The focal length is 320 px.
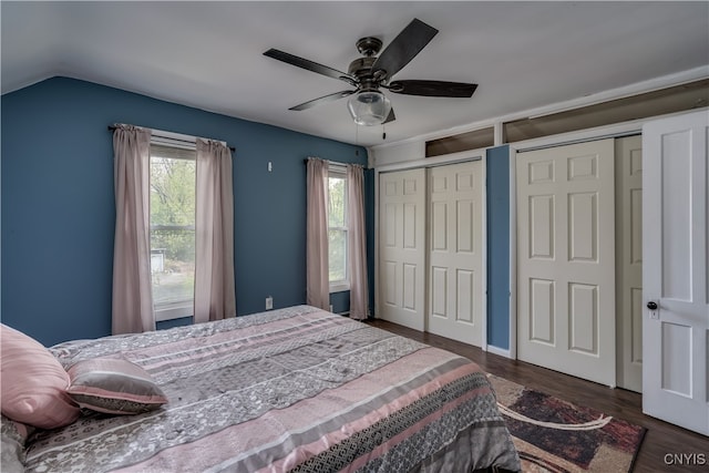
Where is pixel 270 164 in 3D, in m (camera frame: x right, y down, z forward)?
(-0.97, -0.83, 3.70)

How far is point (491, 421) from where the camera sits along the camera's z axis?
1.62m

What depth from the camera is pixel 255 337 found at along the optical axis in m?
2.09

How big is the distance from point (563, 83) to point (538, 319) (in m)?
2.15

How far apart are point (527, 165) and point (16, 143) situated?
4.28 m

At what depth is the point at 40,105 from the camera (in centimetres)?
238

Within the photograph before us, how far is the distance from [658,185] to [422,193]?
7.46 ft

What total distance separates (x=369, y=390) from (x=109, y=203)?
266cm

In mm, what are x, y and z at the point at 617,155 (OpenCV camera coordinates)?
(2245, -690, 2727)

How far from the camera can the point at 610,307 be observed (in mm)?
2748

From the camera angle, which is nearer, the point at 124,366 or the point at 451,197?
the point at 124,366

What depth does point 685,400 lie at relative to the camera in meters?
2.14

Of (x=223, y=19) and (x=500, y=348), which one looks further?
(x=500, y=348)

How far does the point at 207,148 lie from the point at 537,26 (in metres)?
2.84

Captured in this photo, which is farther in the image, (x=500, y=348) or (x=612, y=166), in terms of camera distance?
(x=500, y=348)

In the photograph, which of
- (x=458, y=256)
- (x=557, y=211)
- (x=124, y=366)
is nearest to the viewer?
(x=124, y=366)

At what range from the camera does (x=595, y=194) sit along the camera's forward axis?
2828 mm

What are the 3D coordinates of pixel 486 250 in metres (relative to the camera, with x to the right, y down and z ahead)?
(1.47, 0.16, 3.54)

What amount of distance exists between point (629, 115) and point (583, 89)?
45cm

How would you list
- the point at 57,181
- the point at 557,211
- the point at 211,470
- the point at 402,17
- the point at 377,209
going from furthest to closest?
1. the point at 377,209
2. the point at 557,211
3. the point at 57,181
4. the point at 402,17
5. the point at 211,470

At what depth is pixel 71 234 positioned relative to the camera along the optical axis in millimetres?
2520

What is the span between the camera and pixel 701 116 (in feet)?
6.86

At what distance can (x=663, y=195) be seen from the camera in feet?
7.36
